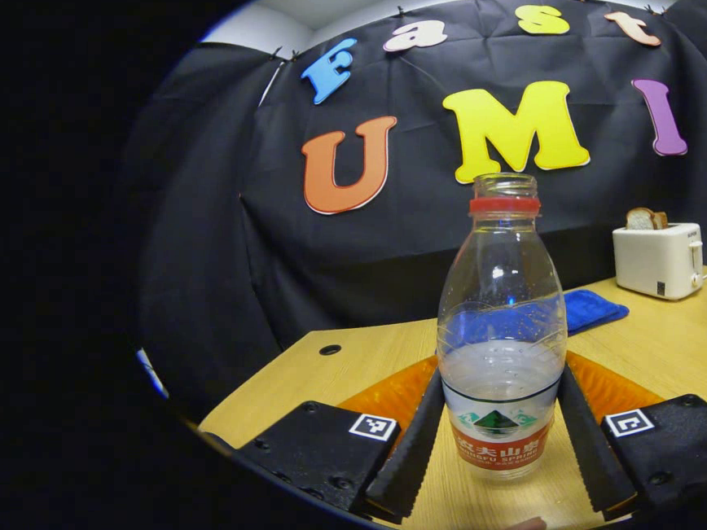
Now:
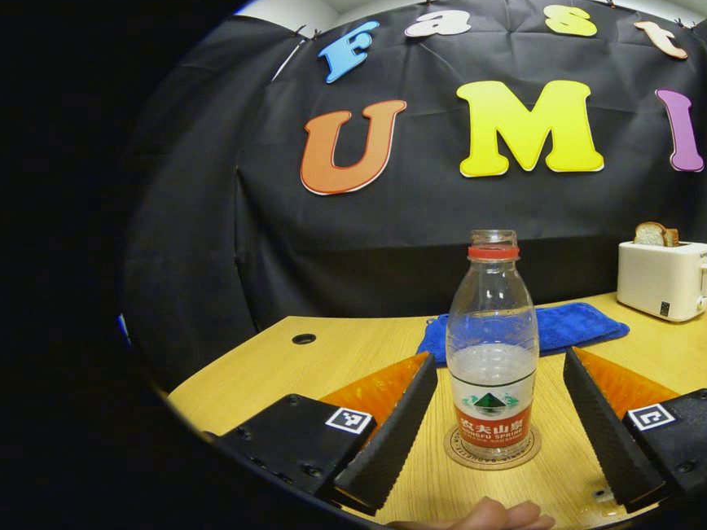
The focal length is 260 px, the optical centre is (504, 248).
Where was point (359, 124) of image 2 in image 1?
[354, 142]
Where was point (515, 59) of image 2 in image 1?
[493, 64]
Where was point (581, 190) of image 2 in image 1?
[571, 185]
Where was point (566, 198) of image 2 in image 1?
[557, 193]
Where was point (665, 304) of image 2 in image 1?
[660, 283]
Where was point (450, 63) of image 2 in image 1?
[432, 75]
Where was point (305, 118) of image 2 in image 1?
[300, 141]
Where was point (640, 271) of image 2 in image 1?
[634, 255]
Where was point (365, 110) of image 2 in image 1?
[357, 128]
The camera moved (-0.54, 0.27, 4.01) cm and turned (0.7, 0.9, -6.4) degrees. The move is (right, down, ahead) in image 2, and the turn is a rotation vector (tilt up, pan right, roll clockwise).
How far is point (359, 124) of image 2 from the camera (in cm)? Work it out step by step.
In image 1: (354, 142)
Lens distortion: too large to triangulate
Depth ≈ 52.6 cm
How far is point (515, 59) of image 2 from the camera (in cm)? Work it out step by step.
In image 1: (493, 64)
Lens distortion: too large to triangulate
Depth ≈ 54.5 cm
